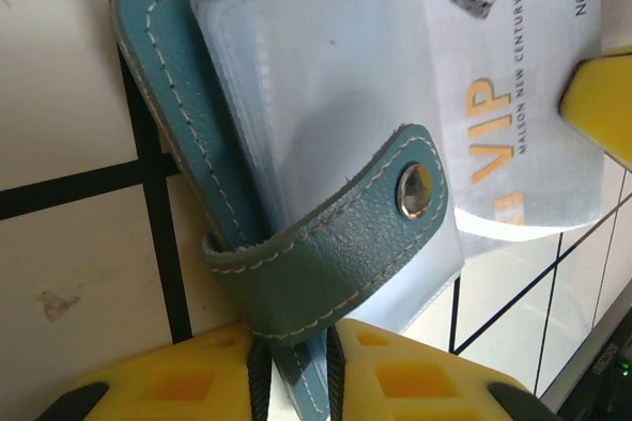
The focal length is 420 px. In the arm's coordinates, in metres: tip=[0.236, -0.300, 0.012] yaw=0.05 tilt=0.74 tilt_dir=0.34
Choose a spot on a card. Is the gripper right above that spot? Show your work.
Card: at (508, 95)
Where the gripper would land: (297, 337)
Gap right in the picture: about 0.056 m
Gap up in the picture: about 0.051 m
Picture right, in the arm's axes = (cos(yaw), sin(yaw)) = (cos(0.05), sin(0.05)) = (0.999, 0.050)
Picture up, in the arm's axes = (-sin(yaw), cos(yaw)) = (-0.050, 0.999)
Move = gap right * picture right + gap up * picture up = 0.056 * (0.999, 0.050) + 0.051 * (-0.050, 0.999) = (0.053, 0.054) m
Goal = tip + move = (0.236, -0.300) + (0.053, 0.054) = (0.289, -0.246) m
Length of the move = sqrt(0.053^2 + 0.054^2) = 0.076 m
Lined up (within 0.02 m)? 0.076 >= 0.02, so no
